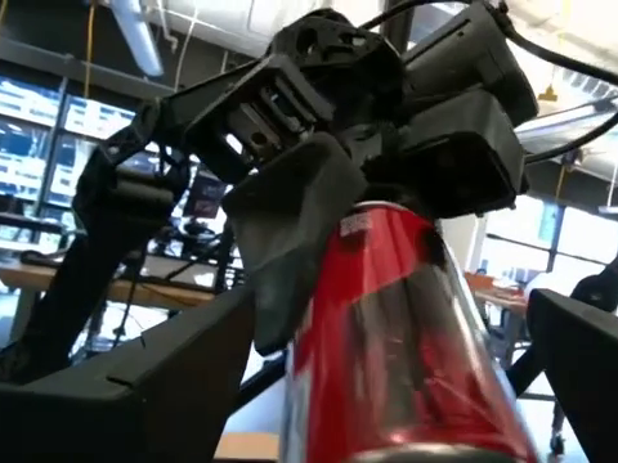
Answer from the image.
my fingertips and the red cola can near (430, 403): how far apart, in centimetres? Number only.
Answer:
2.6
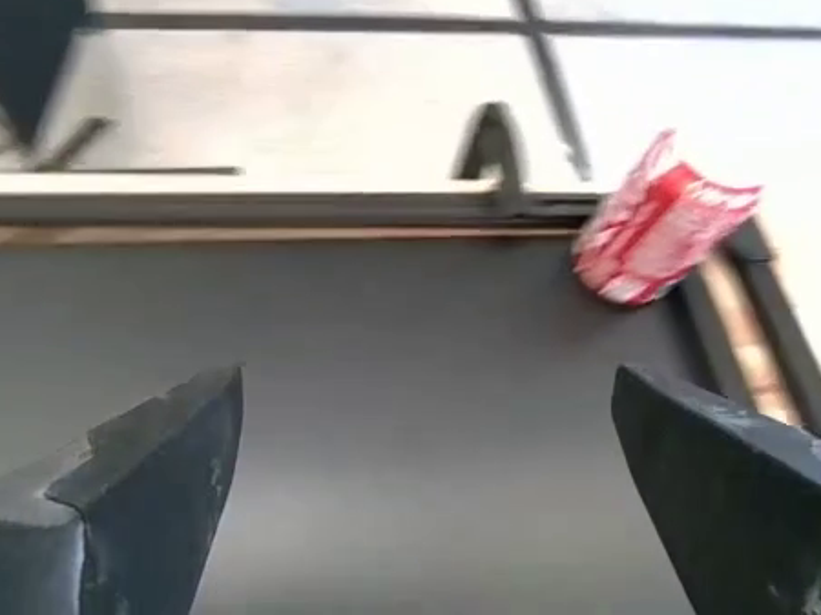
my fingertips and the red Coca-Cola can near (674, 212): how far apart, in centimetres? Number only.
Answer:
27.9
